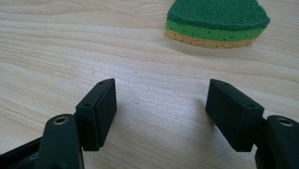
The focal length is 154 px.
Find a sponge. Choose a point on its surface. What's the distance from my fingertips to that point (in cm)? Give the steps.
Where the fingertips would meet: pixel (161, 93), depth ≈ 11.2 cm
Sponge: pixel (215, 23), depth ≈ 11.4 cm
Ahead = object depth − fingertip depth = 11.4 − 11.2 = 0.2 cm
Right of the fingertips ≈ 4.1 cm
Down from the fingertips ≈ -5.3 cm
Total distance = √(ahead² + right² + down²) = √(0.2² + 4.1² + (-5.3)²) = 6.7 cm
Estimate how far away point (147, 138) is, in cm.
9.9
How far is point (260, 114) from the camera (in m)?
0.063
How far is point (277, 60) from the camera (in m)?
0.132
